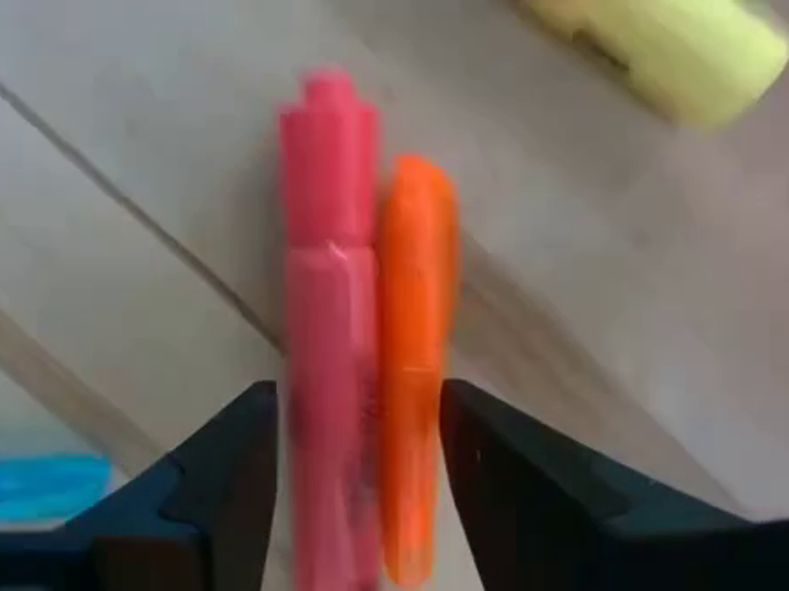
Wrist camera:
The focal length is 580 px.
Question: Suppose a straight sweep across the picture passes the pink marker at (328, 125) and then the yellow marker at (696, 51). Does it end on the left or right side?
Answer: Right.

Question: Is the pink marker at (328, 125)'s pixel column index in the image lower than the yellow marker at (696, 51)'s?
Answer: Yes.

